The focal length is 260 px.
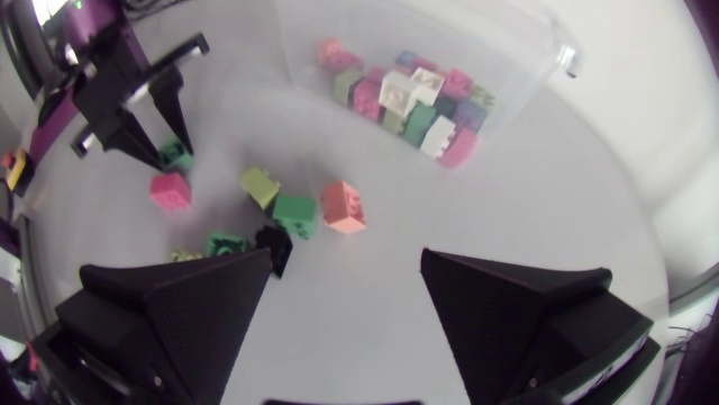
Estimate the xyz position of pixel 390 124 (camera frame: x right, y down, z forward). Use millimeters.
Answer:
(43, -69, 262)

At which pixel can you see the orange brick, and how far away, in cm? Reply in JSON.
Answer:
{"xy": [342, 207], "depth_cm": 18.8}

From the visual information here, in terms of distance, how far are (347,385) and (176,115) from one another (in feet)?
0.868

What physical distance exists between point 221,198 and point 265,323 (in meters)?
0.119

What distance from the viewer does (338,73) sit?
24.3 cm

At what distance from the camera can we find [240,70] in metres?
0.313

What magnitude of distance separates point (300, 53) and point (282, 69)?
0.083 metres

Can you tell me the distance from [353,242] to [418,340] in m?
0.099

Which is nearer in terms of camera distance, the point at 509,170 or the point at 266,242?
the point at 266,242

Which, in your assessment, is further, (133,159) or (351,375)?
(133,159)

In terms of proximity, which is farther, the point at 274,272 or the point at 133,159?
the point at 133,159

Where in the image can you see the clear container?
(528, 45)

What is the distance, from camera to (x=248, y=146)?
0.248m

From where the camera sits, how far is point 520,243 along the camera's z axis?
0.220m

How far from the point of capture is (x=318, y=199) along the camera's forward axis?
0.226 meters

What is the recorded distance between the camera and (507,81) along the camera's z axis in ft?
0.454

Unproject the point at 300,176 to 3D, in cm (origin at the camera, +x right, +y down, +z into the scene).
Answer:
(-4.6, -1.3, 23.7)

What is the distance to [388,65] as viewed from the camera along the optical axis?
0.200 m

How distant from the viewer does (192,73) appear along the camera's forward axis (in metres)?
0.309
